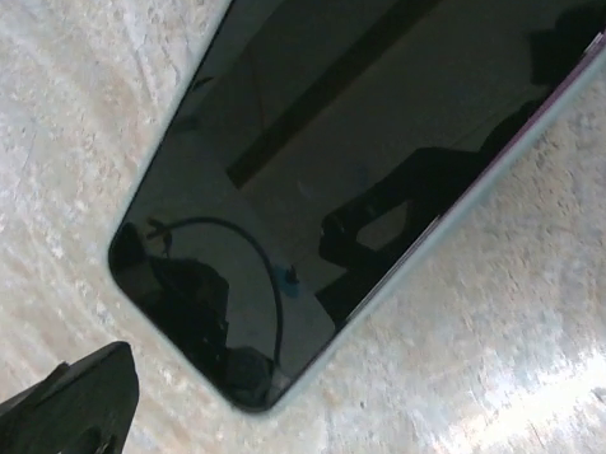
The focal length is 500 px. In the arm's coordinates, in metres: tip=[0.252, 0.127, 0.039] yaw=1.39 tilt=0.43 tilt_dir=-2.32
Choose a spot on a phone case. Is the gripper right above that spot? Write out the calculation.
Phone case: at (579, 75)
Spot straight below the gripper: (430, 297)
Gap right in the picture ~ 0.031 m
Gap up in the picture ~ 0.053 m
Picture right, in the arm's axes = (cos(yaw), sin(yaw)) = (cos(1.39), sin(1.39)) = (0.180, 0.984)
Picture up, in the arm's axes = (-sin(yaw), cos(yaw)) = (-0.984, 0.180)
Move = gap right * picture right + gap up * picture up = 0.031 * (0.180, 0.984) + 0.053 * (-0.984, 0.180) = (-0.047, 0.040) m
Goal = tip + move = (0.252, 0.127) + (-0.047, 0.040) = (0.205, 0.167) m
Length of the move = sqrt((-0.047)**2 + 0.040**2) = 0.062 m
Lined up (within 0.02 m)? 0.062 >= 0.02, so no
